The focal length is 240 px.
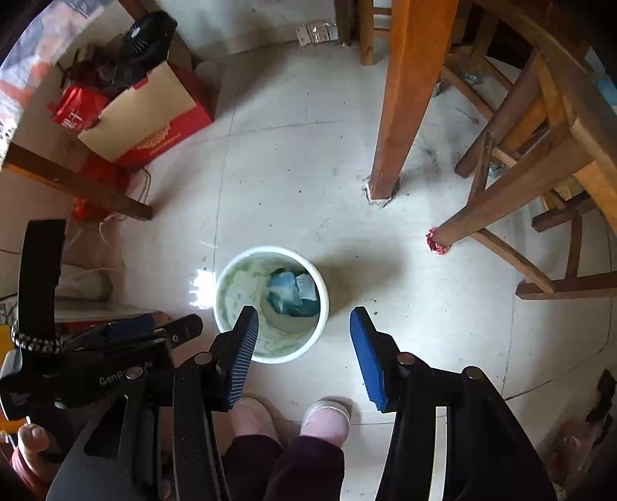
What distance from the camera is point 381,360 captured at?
0.270 feet

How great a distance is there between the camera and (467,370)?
68 millimetres

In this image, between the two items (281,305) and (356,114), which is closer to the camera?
(281,305)

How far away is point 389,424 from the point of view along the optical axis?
0.432 meters

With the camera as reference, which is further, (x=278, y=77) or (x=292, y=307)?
(x=278, y=77)

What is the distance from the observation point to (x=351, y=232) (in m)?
0.513

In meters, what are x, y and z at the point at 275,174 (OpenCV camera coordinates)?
(-0.064, -0.199, 0.565)

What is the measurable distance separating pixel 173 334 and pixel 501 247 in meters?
0.487

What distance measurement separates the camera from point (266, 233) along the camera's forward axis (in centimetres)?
54.6

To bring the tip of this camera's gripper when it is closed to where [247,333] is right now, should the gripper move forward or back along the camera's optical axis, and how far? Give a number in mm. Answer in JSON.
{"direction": "back", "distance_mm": 26}

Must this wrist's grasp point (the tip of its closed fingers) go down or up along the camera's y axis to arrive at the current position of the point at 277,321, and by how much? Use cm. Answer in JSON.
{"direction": "down", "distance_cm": 10.2}

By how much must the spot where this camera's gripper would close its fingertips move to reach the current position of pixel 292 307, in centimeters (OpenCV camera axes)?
(-1.9, 6.7, 33.4)

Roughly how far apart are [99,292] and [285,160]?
733mm

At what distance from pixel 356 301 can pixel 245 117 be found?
0.598 m

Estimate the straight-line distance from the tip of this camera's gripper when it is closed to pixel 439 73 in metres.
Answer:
0.237

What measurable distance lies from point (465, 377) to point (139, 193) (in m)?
0.883

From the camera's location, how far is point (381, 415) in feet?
1.440

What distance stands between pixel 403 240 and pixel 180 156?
685 millimetres

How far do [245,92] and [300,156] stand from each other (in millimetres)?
351

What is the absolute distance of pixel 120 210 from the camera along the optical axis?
0.513 metres

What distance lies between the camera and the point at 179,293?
1.866ft

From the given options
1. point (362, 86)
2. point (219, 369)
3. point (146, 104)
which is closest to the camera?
point (219, 369)

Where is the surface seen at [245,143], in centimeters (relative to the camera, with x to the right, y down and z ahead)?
(-15.5, -30.8, 59.6)

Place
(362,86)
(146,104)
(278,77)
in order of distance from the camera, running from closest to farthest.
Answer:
(146,104), (362,86), (278,77)

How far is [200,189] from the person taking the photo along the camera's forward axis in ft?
1.970

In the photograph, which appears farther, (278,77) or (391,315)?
(278,77)

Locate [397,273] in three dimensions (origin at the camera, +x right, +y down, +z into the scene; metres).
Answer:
(0.207, 0.041, 0.483)
